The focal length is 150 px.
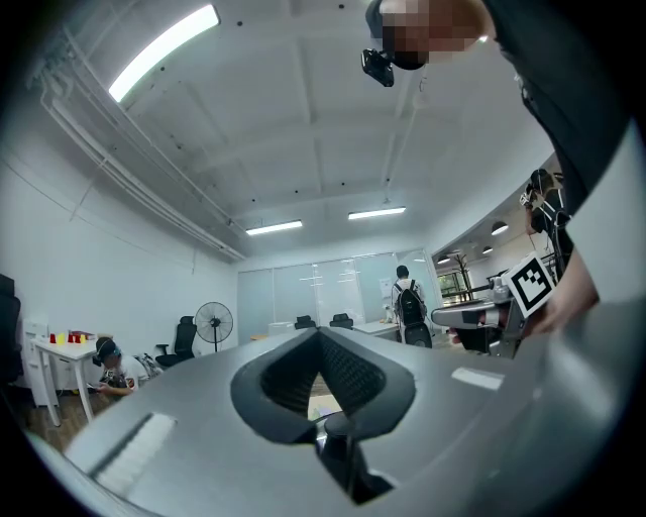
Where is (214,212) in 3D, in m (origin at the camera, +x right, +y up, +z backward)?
(-2.438, 1.020, -3.044)

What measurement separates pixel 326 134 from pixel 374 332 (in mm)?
3465

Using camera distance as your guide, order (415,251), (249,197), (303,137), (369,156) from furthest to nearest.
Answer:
(415,251) → (249,197) → (369,156) → (303,137)

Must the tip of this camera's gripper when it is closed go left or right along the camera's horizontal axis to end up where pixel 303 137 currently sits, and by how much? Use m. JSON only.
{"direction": "left", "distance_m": 0.303}

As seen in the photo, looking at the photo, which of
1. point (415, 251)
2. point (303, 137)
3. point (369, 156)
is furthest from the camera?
point (415, 251)

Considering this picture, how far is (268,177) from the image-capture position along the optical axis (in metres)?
3.01

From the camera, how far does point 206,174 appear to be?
255.9cm

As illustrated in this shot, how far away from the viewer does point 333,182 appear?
3373mm

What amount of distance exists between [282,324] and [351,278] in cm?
213.8

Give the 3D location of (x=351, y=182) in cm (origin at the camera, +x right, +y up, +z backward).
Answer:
(76.9, 179.4, -341.4)

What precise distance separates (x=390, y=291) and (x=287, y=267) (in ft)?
9.37

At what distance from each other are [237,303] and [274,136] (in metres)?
4.14

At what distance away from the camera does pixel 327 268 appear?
4079 millimetres

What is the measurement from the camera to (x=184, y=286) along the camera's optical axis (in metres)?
2.48

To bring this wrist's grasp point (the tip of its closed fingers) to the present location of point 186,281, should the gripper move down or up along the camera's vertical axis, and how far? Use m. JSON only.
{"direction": "down", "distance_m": 0.465}

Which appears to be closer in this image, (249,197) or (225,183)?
(225,183)

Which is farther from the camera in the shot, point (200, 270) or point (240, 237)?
point (240, 237)

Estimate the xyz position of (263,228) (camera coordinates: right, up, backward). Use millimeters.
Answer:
(-1186, 592, -3095)

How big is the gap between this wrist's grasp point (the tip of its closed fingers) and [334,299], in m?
3.82

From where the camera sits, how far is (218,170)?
101.14 inches

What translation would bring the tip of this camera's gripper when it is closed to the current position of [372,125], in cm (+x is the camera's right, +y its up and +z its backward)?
(94.6, 240.7, -204.0)

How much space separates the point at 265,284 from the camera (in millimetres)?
4050

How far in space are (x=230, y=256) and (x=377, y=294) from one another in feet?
14.30

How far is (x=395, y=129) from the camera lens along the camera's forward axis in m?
2.20

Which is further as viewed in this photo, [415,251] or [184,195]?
[415,251]

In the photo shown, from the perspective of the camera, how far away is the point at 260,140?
222.5cm

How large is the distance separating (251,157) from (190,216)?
1.88 meters
